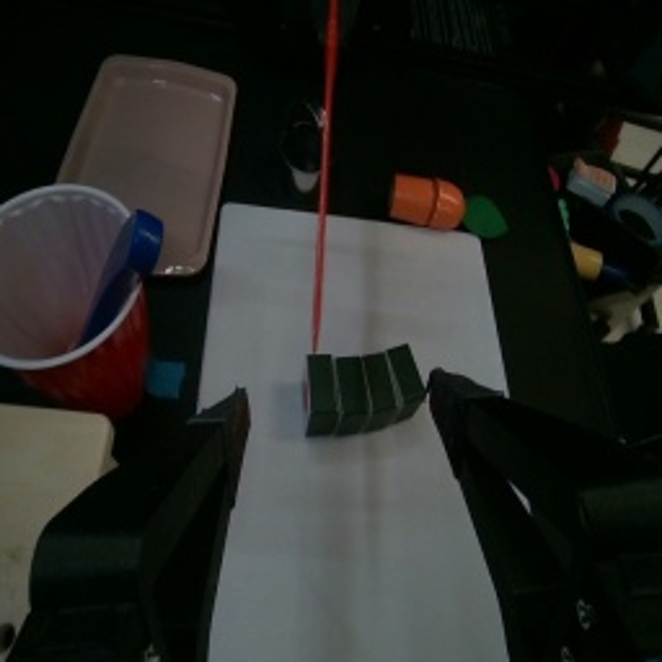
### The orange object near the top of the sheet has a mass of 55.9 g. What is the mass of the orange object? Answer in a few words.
55.9 g

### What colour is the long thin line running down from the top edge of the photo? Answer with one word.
Red

### I'd like the distance from the camera to the surface at (448, 192). (in cm) Number only.
44.3

### Is the roll at (360, 391) less than 10 cm out from the lens?
no

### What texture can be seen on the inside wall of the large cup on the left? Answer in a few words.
Vertical ridges

### Need depth of the surface at (102, 174) from the camera. (in cm) Number only.
42.7

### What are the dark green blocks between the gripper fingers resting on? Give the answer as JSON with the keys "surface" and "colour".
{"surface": "flat rectangular sheet or board", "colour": "white"}

